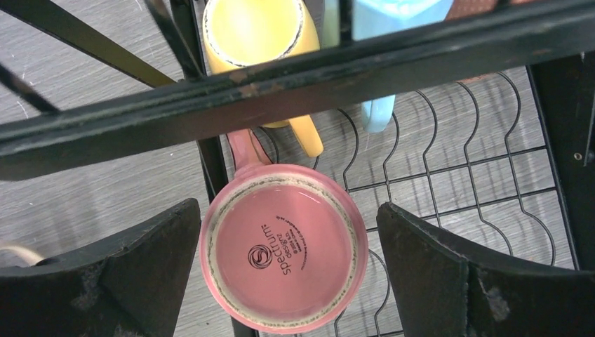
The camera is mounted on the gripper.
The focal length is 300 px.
In this picture, how far from the camera is pixel (x=120, y=163)? No need to be exact. Answer: 30cm
Which sits further from the lens, pixel (x=217, y=324) or pixel (x=344, y=212)? Answer: pixel (x=217, y=324)
Depth difference? pixel (x=544, y=250) vs. pixel (x=328, y=195). No need to be exact. Answer: 13cm
